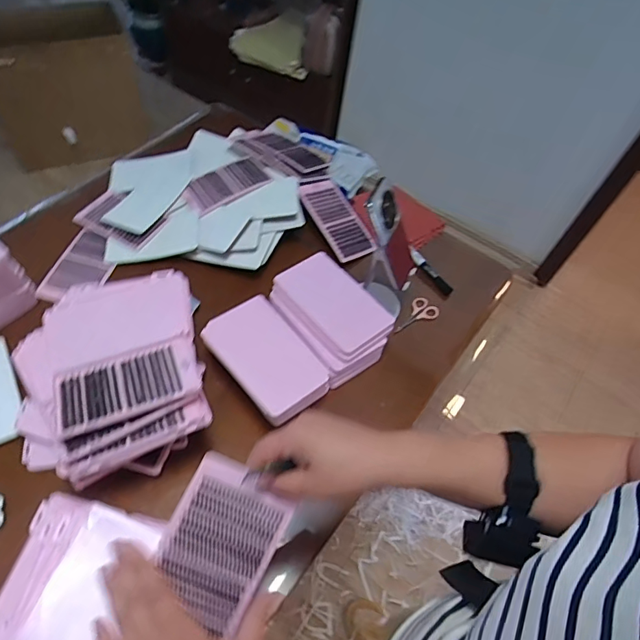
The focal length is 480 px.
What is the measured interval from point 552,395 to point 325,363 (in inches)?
56.83

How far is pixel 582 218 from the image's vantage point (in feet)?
6.33

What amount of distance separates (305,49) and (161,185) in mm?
1360

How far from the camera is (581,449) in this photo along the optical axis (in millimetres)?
448

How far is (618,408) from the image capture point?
1.87m

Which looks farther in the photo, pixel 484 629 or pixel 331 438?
pixel 331 438

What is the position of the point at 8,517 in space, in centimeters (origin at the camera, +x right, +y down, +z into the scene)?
(-40.8, 25.8, 59.4)

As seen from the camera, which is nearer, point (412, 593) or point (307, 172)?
point (307, 172)

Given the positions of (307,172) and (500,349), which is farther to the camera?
(500,349)

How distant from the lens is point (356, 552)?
137.1 centimetres

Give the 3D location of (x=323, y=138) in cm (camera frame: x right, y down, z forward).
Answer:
(0.4, -38.9, 104.6)

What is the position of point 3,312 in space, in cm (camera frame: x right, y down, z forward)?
(-51.2, -1.2, 74.3)

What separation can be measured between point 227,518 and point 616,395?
6.125ft

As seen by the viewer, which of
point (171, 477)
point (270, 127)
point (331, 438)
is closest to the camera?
point (331, 438)

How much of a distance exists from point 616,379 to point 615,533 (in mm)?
1832

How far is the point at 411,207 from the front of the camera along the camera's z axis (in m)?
0.97

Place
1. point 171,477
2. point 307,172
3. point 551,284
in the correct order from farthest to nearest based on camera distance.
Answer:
point 551,284
point 307,172
point 171,477

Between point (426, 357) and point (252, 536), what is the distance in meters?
1.45

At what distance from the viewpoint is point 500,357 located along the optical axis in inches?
73.18

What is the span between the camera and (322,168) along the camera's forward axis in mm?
1002

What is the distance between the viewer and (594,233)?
2.04 m

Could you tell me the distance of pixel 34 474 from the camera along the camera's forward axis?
629 millimetres

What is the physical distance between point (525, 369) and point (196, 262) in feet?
4.69
